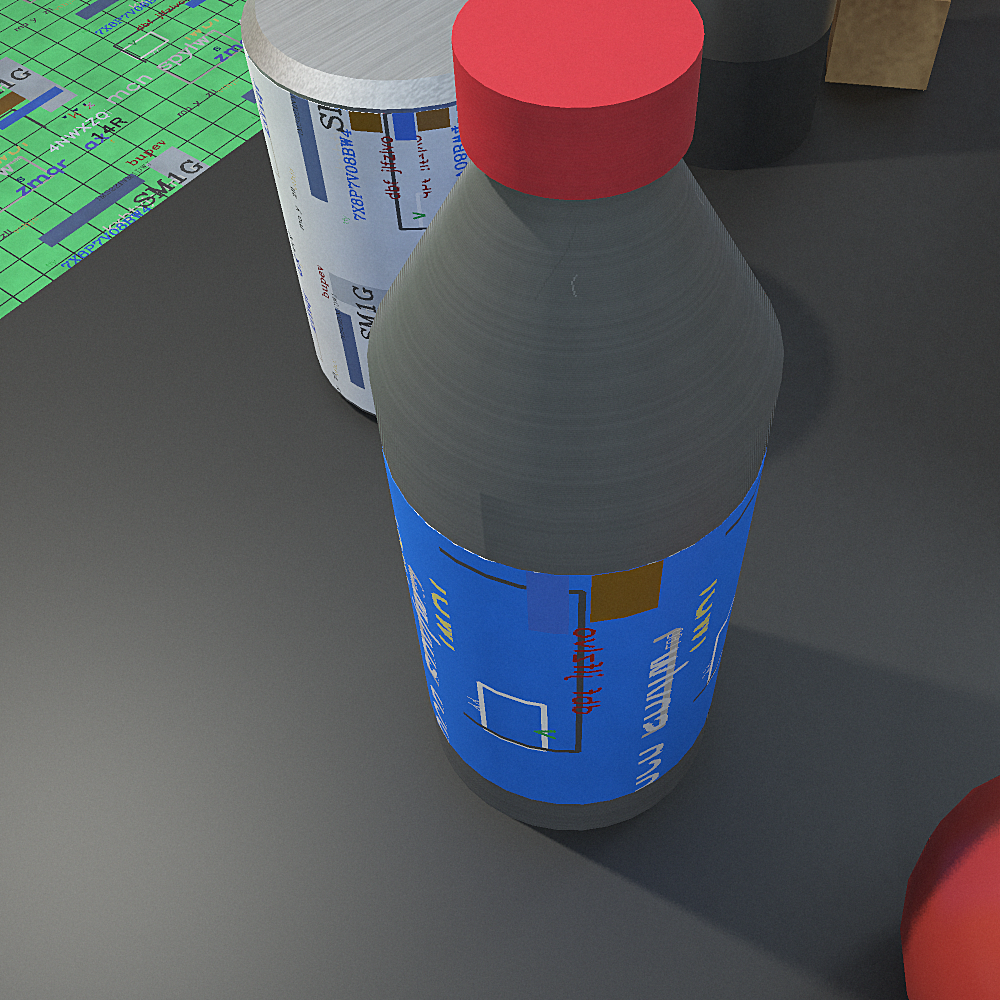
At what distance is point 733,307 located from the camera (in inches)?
6.59

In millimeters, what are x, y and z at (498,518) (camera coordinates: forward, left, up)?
(173, 0, -3)

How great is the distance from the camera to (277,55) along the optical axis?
0.833 ft

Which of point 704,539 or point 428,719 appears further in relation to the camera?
point 428,719

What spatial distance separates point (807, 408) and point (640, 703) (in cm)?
14.2

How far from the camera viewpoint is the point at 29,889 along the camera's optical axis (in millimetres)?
261

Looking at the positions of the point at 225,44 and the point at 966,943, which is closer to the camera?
the point at 966,943

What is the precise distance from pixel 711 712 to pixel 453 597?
4.07 inches

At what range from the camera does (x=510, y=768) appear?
0.801 ft

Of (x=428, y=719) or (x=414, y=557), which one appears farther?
(x=428, y=719)

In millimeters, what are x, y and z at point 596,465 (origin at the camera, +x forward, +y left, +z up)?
(164, -13, 5)

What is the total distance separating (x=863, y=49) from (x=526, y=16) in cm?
30.2

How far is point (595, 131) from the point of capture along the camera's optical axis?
0.449 feet

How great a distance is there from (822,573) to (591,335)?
0.165 metres

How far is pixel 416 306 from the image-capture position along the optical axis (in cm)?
17.0

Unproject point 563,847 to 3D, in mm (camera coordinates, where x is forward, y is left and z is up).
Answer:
(262, -14, -76)

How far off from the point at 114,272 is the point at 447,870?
8.67 inches

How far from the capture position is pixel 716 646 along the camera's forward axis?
8.98 inches

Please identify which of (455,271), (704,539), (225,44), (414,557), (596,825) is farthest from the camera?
(225,44)

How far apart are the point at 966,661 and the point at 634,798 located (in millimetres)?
90

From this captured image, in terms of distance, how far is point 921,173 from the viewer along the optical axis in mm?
389

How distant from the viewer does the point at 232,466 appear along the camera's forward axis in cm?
32.9

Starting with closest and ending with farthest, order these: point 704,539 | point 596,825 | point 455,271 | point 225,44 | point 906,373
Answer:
point 455,271
point 704,539
point 596,825
point 906,373
point 225,44
